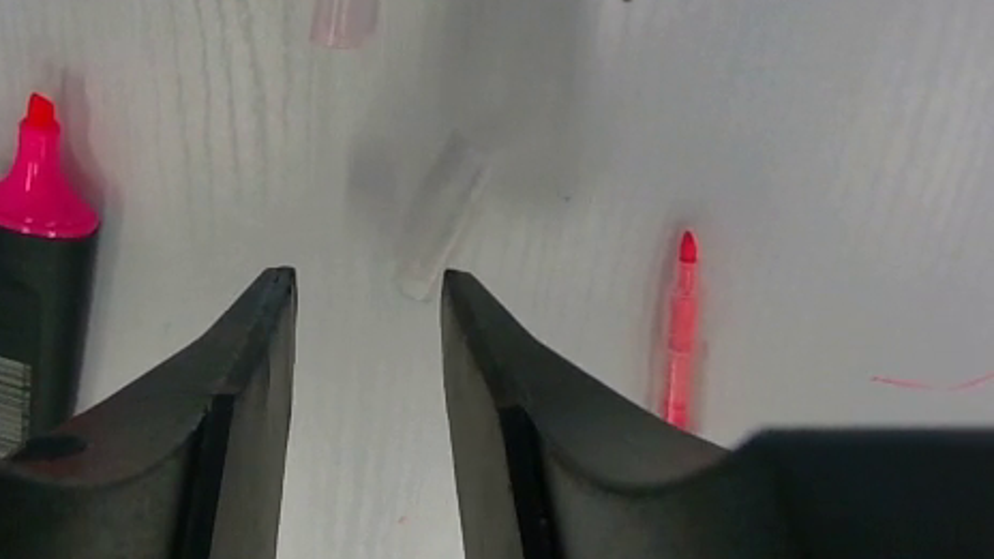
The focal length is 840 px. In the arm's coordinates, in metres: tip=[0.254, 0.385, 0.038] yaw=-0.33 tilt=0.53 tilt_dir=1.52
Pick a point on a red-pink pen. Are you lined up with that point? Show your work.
Red-pink pen: at (680, 354)
Spot straight below the gripper: (389, 228)
Error right in the image: about 0.062 m
Error up in the image: about -0.026 m
Image right, in the arm's axes = (cos(yaw), sin(yaw)) = (cos(-0.33), sin(-0.33)) = (0.946, -0.324)
Image up, in the arm's axes = (-sin(yaw), cos(yaw)) = (0.324, 0.946)
Move = error right * image right + error up * image up = 0.062 * (0.946, -0.324) + (-0.026) * (0.324, 0.946) = (0.050, -0.045) m
New position = tip + move = (0.254, 0.385) + (0.050, -0.045) = (0.304, 0.340) m
Length of the move = sqrt(0.050^2 + (-0.045)^2) = 0.067 m
Lined up (within 0.02 m)? 0.067 >= 0.02, so no
